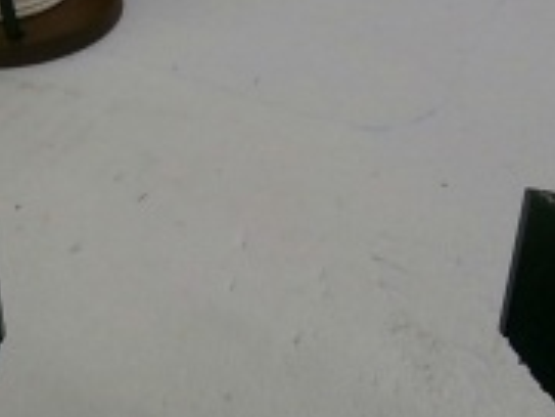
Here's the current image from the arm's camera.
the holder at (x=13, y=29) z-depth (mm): 292
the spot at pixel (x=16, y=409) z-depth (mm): 170
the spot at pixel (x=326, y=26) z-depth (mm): 335
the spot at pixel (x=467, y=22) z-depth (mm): 341
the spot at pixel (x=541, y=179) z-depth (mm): 255
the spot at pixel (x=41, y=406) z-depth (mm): 171
